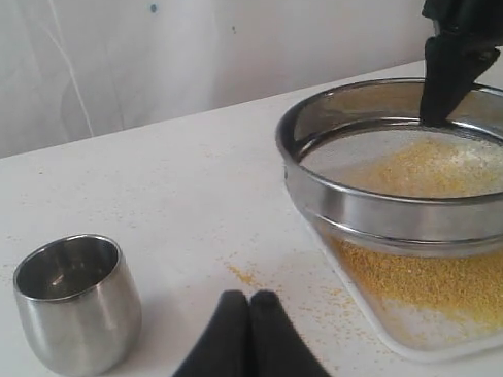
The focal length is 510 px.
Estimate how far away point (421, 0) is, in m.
0.86
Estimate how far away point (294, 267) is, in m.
0.42
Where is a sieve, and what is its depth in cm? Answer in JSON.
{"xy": [418, 210], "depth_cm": 33.0}
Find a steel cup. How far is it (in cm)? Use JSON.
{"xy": [79, 302], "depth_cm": 30.7}
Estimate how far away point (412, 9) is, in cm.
86.3
